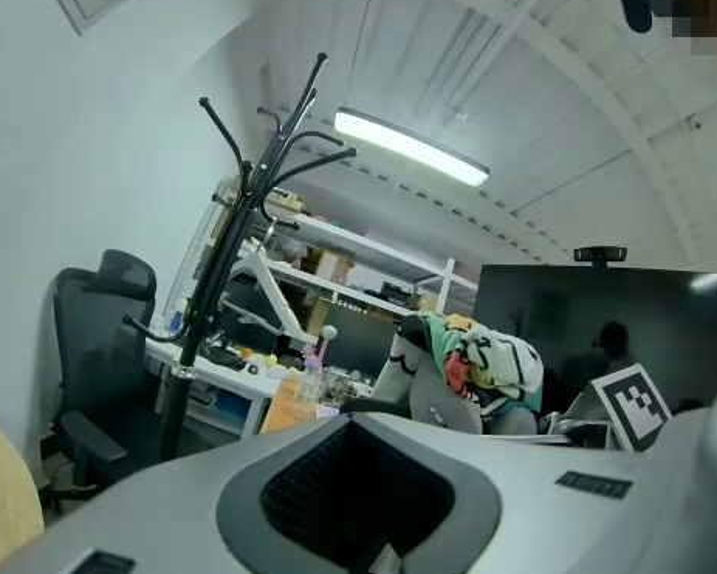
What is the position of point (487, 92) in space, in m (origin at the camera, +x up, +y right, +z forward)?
(1.405, 0.926, 1.286)

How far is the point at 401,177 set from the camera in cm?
248.2

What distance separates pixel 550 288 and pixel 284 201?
1804mm

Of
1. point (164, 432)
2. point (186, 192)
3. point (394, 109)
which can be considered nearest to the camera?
point (164, 432)

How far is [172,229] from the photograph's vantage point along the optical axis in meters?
1.275

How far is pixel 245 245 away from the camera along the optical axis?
1721 millimetres

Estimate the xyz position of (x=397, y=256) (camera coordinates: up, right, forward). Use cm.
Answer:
(26.2, 32.6, 195.1)

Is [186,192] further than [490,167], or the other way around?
[490,167]

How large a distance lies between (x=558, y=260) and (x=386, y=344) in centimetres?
310.1

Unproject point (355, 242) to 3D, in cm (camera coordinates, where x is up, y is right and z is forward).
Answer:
(36.7, -2.5, 188.9)

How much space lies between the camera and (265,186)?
48.0cm

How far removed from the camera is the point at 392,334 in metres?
1.467

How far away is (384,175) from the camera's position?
2655mm

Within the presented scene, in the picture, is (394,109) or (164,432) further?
(394,109)

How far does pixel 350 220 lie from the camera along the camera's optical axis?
3108mm

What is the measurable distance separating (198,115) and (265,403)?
1676 mm

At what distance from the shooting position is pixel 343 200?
2672 millimetres

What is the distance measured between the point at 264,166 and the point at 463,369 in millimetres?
582

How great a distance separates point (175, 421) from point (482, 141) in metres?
2.534

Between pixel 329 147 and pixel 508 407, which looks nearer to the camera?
pixel 508 407

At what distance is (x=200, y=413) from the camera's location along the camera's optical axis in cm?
142.2

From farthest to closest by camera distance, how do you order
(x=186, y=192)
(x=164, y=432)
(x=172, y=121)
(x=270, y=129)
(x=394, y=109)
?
(x=270, y=129) → (x=394, y=109) → (x=186, y=192) → (x=172, y=121) → (x=164, y=432)

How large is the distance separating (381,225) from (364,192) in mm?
502
